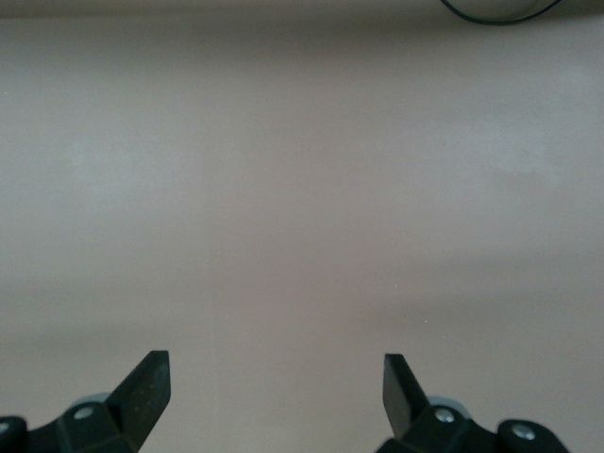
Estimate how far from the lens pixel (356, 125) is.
0.571 meters
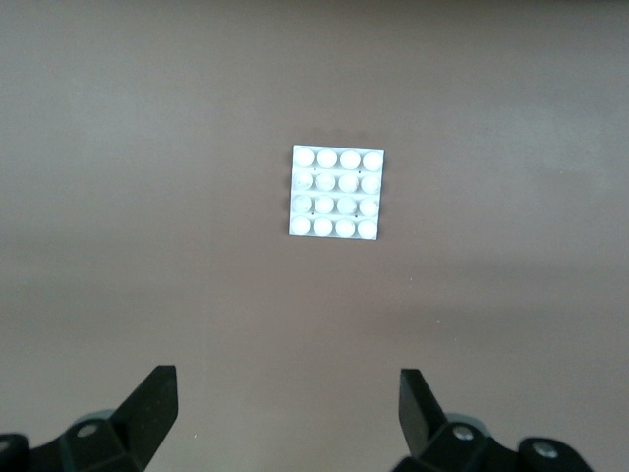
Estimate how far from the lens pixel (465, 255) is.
0.559 meters
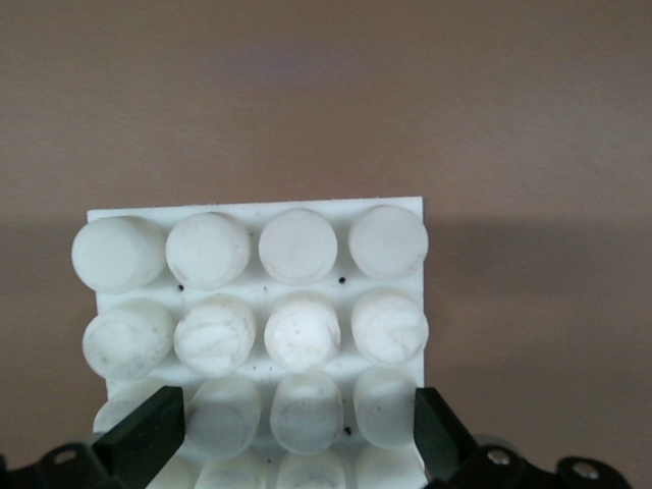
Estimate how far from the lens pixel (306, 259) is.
0.133 meters
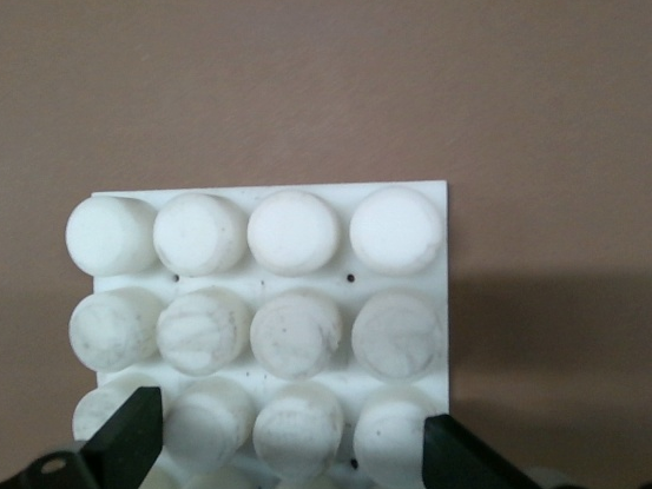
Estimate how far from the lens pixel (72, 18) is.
0.175 meters
